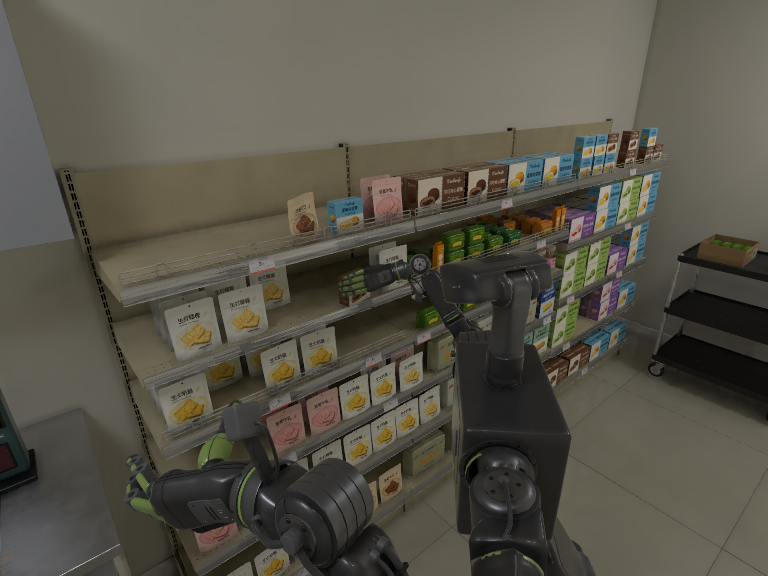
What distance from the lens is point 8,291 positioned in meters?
1.205

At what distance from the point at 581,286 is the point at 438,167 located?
111.7 centimetres

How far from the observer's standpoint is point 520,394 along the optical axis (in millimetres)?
774

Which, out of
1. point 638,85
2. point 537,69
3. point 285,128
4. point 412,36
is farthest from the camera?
point 638,85

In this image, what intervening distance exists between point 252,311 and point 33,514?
26.84 inches

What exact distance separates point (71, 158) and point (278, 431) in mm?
991

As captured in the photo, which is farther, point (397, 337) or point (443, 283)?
point (397, 337)

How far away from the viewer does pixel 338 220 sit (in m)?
1.348

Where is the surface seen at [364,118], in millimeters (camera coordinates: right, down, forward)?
(-77, -666, 1750)

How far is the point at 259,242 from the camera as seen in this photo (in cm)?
118.2

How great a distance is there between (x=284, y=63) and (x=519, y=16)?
128.7 cm

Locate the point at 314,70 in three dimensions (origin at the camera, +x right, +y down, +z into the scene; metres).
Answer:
(-0.244, -0.763, 1.562)

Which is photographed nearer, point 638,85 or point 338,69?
point 338,69

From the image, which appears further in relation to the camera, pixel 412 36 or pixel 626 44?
pixel 626 44

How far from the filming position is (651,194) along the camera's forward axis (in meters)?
2.738

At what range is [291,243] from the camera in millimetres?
1287

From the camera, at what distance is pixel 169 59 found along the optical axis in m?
1.278

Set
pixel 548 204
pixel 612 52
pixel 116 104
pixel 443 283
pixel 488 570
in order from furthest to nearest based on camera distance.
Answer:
pixel 612 52, pixel 548 204, pixel 116 104, pixel 443 283, pixel 488 570

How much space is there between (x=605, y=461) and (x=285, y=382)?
186.1cm

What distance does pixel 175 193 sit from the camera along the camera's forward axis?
4.467 feet

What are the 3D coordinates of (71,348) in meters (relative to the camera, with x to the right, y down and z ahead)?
(-0.942, 0.182, 1.342)

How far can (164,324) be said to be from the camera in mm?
1173

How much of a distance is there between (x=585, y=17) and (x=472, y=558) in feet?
9.203
